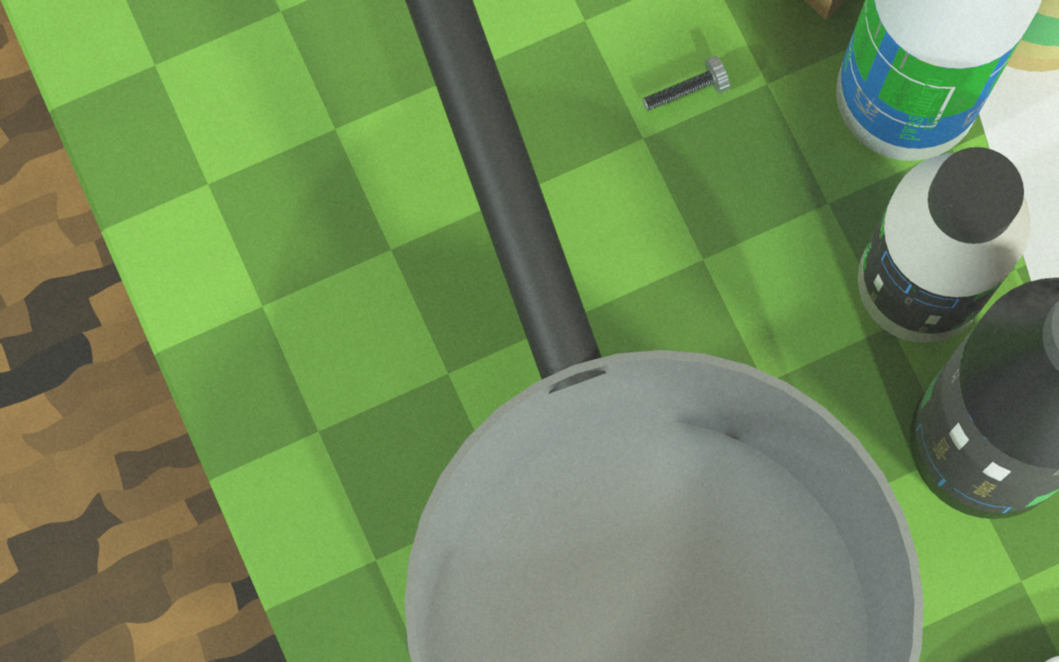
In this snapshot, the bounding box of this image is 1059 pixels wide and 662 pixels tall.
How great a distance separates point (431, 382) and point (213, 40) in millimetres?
162

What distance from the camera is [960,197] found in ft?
2.547

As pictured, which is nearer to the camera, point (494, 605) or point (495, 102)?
point (495, 102)

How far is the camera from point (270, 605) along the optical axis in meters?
0.861

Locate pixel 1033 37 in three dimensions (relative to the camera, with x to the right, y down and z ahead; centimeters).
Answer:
(18.9, -11.0, 87.7)

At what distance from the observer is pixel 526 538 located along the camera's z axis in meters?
0.863

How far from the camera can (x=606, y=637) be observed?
0.855m

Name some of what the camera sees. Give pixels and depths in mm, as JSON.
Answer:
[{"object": "bottle", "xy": [945, 244], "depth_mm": 792}]

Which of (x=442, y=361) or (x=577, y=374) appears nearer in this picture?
(x=577, y=374)

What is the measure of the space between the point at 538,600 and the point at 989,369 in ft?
0.659

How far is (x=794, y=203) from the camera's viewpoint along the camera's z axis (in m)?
0.898

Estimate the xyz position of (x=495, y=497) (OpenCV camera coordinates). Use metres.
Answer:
(-0.013, 0.062, 0.867)

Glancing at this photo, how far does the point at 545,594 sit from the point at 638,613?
3.5cm

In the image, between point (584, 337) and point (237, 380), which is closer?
point (584, 337)

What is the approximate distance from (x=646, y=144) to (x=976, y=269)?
6.24 inches

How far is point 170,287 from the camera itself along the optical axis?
890 millimetres

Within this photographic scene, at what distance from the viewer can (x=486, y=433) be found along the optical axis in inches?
30.76

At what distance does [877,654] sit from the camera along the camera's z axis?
830mm
